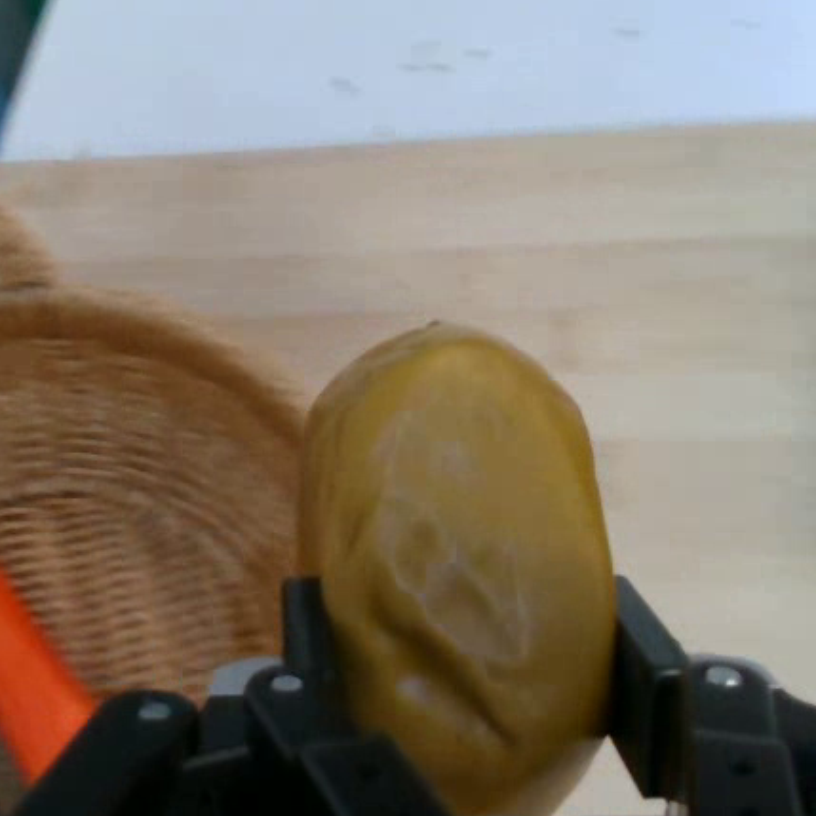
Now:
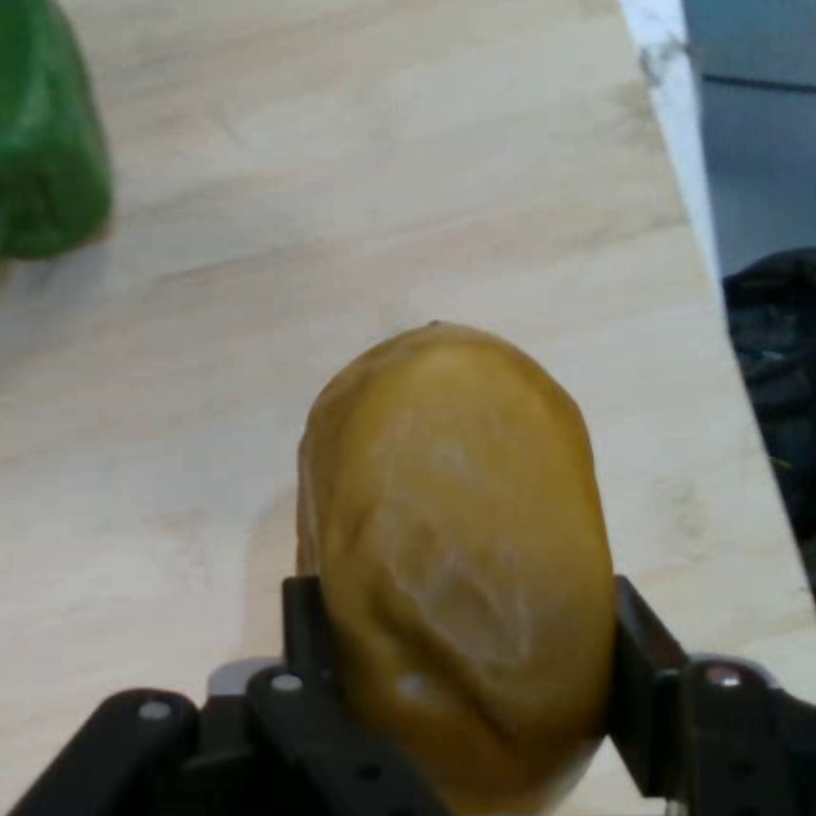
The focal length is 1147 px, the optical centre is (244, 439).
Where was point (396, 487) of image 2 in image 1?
moved
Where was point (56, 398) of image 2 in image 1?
out of view
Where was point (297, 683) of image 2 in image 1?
on the gripper
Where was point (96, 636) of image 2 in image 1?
out of view
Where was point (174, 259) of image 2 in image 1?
out of view
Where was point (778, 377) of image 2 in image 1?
out of view
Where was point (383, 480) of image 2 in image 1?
moved
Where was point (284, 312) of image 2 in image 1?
out of view
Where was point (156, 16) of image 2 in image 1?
out of view
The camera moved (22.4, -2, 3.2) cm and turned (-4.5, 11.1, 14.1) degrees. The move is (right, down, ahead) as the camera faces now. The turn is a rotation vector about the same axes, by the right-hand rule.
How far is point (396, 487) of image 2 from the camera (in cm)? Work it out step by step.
Match in image 1: it moved, so can't triangulate
Depth by eye ≈ 16.3 cm
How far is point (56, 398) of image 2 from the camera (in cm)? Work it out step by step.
Match in image 1: out of view, so can't triangulate
Depth by eye ≈ 35.1 cm
